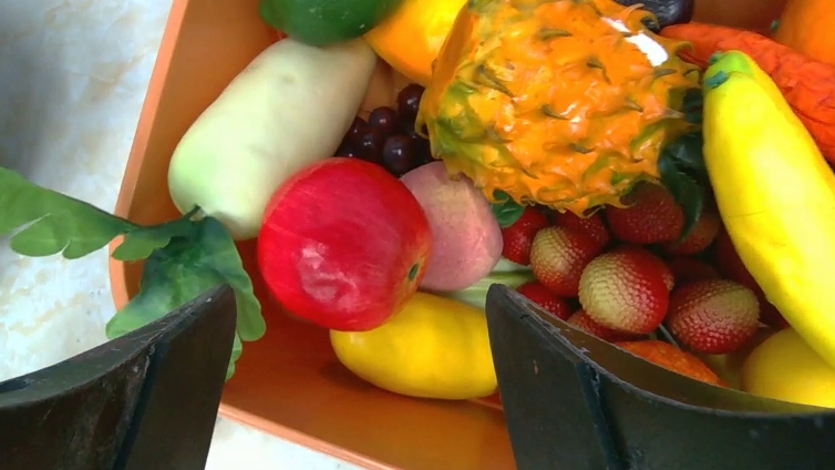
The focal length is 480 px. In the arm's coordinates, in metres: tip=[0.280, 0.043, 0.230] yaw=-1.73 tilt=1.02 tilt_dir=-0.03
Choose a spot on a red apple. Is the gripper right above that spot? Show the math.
Red apple: pixel (344, 237)
Going straight down, the gripper lands at: (385, 291)
Gap right in the image ≈ -0.015 m
Gap up in the image ≈ 0.021 m
Image right, in the arm's axes = (cos(yaw), sin(yaw)) = (cos(-1.73), sin(-1.73)) = (-0.159, -0.987)
Image up, in the arm's axes = (-sin(yaw), cos(yaw)) = (0.987, -0.159)
Move = gap right × image right + gap up × image up = -0.015 × (-0.159, -0.987) + 0.021 × (0.987, -0.159) = (0.023, 0.011) m
New position = tip + move = (0.280, 0.043) + (0.023, 0.011) = (0.303, 0.054) m
Length of the move = √(0.023² + 0.011²) = 0.025 m
Lined up (within 0.02 m)? 0.025 ≥ 0.02, so no
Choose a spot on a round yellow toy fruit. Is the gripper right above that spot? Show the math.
Round yellow toy fruit: pixel (785, 371)
Going straight down, the gripper lands at: (385, 291)
Gap right in the image ≈ 0.157 m
Gap up in the image ≈ -0.031 m
Image right, in the arm's axes = (cos(yaw), sin(yaw)) = (cos(-1.73), sin(-1.73)) = (-0.159, -0.987)
Image up, in the arm's axes = (-sin(yaw), cos(yaw)) = (0.987, -0.159)
Move = gap right × image right + gap up × image up = 0.157 × (-0.159, -0.987) + (-0.031) × (0.987, -0.159) = (-0.056, -0.150) m
New position = tip + move = (0.280, 0.043) + (-0.056, -0.150) = (0.224, -0.107) m
Length of the move = √((-0.056)² + (-0.150)²) = 0.160 m
Lined up (within 0.02 m)? 0.160 ≥ 0.02, so no
